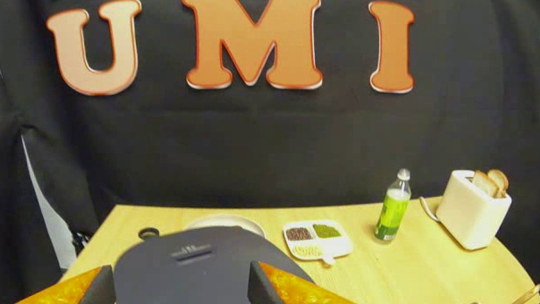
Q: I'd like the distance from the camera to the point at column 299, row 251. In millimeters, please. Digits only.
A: 599
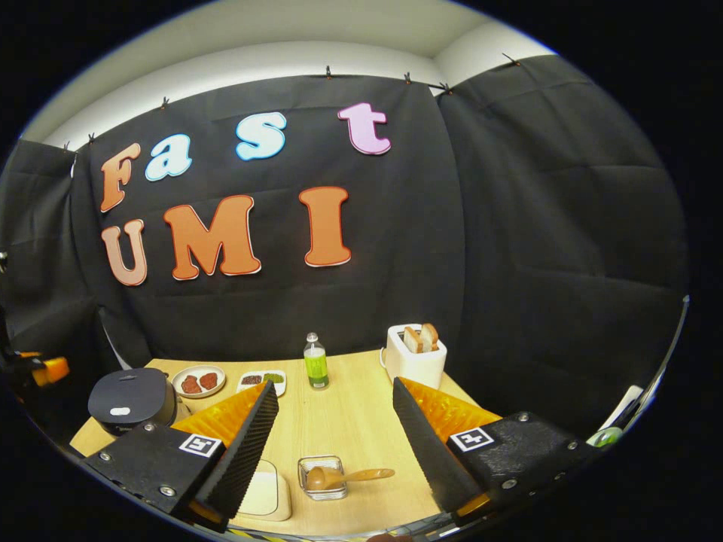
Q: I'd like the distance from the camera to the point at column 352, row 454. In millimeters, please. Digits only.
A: 368
